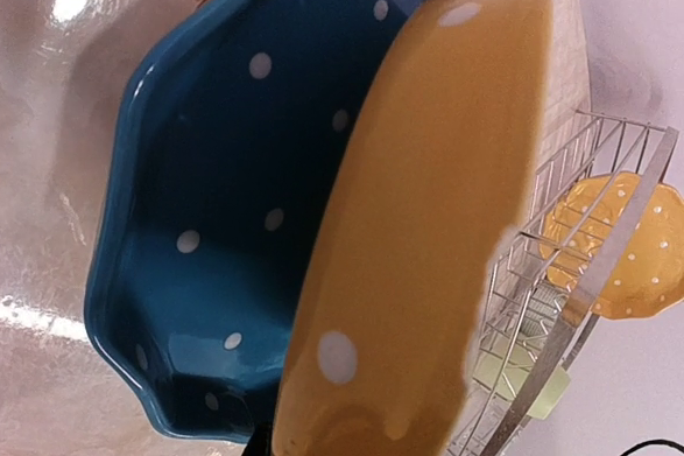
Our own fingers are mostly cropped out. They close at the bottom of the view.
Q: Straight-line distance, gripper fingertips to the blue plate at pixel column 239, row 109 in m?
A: Around 0.086 metres, I'd say.
